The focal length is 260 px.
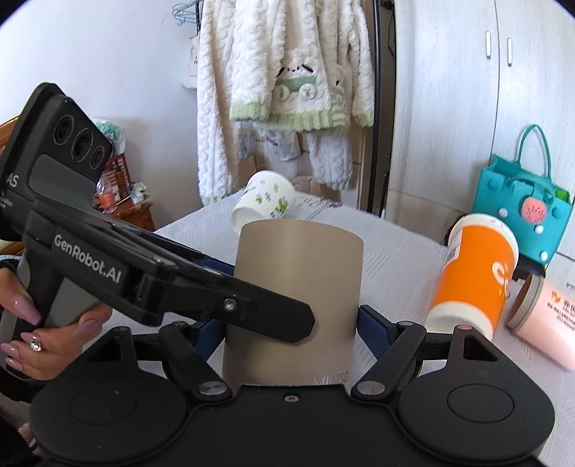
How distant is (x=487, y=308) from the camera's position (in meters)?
0.153

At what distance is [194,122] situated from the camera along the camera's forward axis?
4.083ft

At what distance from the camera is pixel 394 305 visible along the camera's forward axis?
0.236 metres

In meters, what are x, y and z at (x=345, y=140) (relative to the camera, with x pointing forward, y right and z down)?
(0.938, 0.210, -0.417)

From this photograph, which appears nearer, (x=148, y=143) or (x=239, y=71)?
(x=239, y=71)

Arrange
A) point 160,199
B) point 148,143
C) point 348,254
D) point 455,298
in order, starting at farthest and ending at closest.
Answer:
point 160,199 > point 148,143 > point 455,298 > point 348,254

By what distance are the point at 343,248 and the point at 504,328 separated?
8.62 inches

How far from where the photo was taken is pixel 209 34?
634mm

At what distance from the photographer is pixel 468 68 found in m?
0.522

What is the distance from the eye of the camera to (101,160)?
14.0 centimetres

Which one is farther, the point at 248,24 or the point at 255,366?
the point at 248,24

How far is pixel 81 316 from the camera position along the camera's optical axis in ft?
0.337

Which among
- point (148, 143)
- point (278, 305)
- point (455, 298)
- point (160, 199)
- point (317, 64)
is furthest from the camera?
point (160, 199)

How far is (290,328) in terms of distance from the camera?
9.9 centimetres

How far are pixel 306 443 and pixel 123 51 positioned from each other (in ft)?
4.675

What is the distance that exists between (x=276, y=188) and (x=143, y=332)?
22.9 cm

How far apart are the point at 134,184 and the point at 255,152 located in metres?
0.702

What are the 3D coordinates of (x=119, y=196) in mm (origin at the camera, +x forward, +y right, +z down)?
(903, -682, -217)

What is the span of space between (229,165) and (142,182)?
579 millimetres

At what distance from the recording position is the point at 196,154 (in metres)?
1.341

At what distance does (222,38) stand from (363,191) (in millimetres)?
857

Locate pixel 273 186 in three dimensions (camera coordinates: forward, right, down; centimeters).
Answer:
(33.2, -2.1, -8.1)

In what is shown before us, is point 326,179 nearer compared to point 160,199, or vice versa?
point 326,179
